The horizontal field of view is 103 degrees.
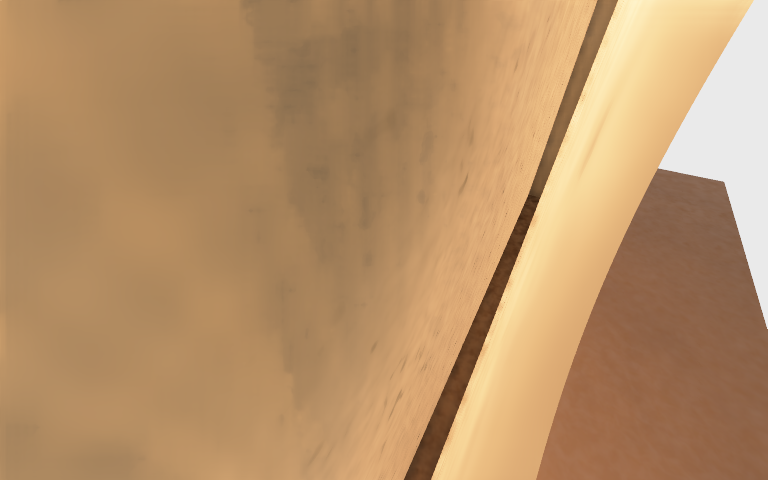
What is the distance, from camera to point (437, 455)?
1.09 meters

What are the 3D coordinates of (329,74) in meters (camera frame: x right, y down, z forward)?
(-0.019, -0.056, 0.105)

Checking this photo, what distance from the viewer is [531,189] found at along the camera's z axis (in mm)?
2110

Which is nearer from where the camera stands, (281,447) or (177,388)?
(177,388)

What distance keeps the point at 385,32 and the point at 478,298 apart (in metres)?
1.22

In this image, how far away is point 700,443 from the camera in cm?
108.7

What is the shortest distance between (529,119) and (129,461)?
2.506 feet

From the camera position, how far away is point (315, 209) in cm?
12.3

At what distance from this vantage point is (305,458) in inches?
8.05

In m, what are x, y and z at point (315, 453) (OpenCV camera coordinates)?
(-0.049, 0.152, 0.218)

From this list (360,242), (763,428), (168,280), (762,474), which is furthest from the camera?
(763,428)

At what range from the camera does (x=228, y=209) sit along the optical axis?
3.47 inches

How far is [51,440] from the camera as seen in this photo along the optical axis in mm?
69

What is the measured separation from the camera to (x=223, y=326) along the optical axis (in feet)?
0.33

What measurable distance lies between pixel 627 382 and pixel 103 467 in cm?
165.4

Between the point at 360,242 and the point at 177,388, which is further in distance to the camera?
the point at 360,242

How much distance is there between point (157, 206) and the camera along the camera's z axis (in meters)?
0.07

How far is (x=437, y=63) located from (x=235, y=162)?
13.9 cm

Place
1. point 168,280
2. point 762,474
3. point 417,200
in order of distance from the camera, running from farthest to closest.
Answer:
point 762,474, point 417,200, point 168,280

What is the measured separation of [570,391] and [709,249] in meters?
1.31

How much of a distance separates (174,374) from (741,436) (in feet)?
5.91

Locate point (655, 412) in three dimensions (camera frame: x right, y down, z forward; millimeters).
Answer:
(1028, 653, 1161)

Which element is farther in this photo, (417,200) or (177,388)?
(417,200)
